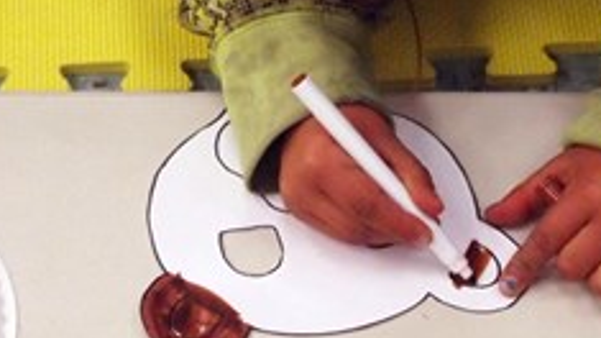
Question: Give me the longest visible dimension of the marker at (379,175). Use metres. Round it. Tell me briefly.
Answer: My estimate is 0.12 metres.

Question: How much jaw opening does the marker at (379,175) require, in metres? Round it. Tell me briefly.
Answer: 0.01 metres, roughly.

Question: Need depth of the marker at (379,175) from the camera. Use metres. Round it. Tell me briefly.
Answer: Maybe 1.11 metres.

